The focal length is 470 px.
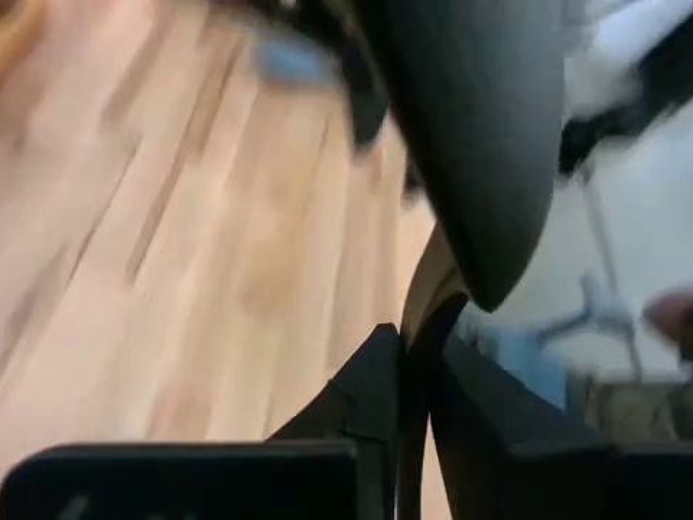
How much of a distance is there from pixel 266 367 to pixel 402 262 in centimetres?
21.6

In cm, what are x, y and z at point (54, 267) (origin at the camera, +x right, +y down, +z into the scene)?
(-22.9, 0.6, 37.7)

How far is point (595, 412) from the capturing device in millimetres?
712

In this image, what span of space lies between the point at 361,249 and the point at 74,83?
1.094 feet

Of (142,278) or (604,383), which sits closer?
(142,278)

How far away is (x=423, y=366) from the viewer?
0.089 m

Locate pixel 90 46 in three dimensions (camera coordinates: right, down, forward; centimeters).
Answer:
(-26.7, -22.3, 50.0)

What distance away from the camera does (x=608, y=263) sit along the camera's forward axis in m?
2.323

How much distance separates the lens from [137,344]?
37.6 centimetres

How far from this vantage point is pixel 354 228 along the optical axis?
545 mm

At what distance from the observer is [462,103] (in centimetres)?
5.3

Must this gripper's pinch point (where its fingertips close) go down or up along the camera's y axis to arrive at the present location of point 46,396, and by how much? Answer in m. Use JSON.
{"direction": "down", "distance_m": 0.075}

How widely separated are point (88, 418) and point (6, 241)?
15.3cm

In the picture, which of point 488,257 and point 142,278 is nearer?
point 488,257

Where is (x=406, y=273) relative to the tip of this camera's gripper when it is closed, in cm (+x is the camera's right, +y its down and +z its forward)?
(5.5, -0.4, 43.8)

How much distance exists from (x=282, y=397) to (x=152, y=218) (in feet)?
0.660

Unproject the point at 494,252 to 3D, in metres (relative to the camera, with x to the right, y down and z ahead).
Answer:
(0.019, -0.001, 0.060)

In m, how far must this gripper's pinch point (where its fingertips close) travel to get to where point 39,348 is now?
0.337

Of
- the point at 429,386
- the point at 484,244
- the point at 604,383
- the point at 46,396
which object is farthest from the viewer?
the point at 604,383

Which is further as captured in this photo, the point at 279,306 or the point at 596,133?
the point at 596,133

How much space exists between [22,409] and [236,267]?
0.195 m

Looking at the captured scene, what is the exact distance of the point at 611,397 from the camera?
0.729 m

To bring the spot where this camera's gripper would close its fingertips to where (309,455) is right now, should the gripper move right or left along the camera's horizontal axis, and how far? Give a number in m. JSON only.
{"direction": "left", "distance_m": 0.018}

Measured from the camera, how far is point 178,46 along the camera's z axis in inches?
22.06

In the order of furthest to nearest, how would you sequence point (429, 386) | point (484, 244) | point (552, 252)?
1. point (552, 252)
2. point (429, 386)
3. point (484, 244)

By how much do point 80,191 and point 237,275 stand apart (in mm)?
152

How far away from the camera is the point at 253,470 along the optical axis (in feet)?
0.117
